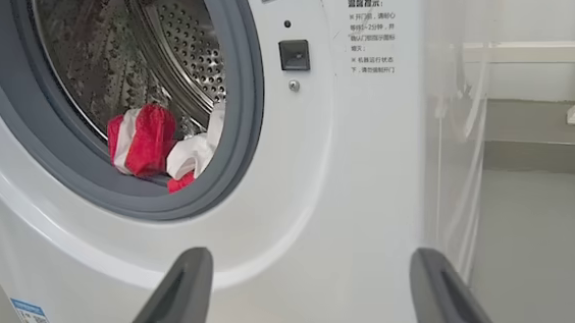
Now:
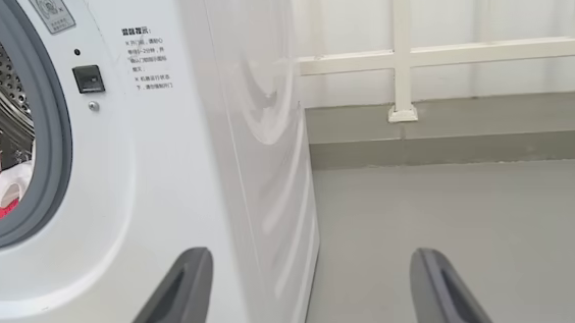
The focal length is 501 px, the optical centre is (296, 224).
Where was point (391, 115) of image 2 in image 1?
[572, 116]
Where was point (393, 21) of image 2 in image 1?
out of view
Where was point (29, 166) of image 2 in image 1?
[205, 140]
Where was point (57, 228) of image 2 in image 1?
[231, 208]
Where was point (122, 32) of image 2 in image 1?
[349, 3]
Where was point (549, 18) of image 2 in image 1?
out of view
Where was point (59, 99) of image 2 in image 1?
[257, 73]
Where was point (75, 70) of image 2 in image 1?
[282, 44]
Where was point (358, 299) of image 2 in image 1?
[516, 322]
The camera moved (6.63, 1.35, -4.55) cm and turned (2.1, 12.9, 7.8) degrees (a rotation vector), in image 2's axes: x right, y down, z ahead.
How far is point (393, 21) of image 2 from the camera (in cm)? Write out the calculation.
In image 1: out of view, so can't triangulate
Estimated depth ≈ 113.7 cm
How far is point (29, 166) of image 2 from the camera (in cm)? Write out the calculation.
In image 1: (205, 140)
Lens distortion: small
Corrected for the turn = (205, 140) rotated by (-2.1, -12.9, -7.8) degrees = (72, 175)
Disparity in x = 72 - 29 = 43 px
Pixels from centre = 72 - 296 = -224 px
Depth = (focal length × move right - pixels from centre × move ahead) / disparity = (501 × 6.63 - (-224) × (-4.55)) / 43 = (3321.63 - 1019.2) / 43 = 2302.43 / 43 = 53.5 cm
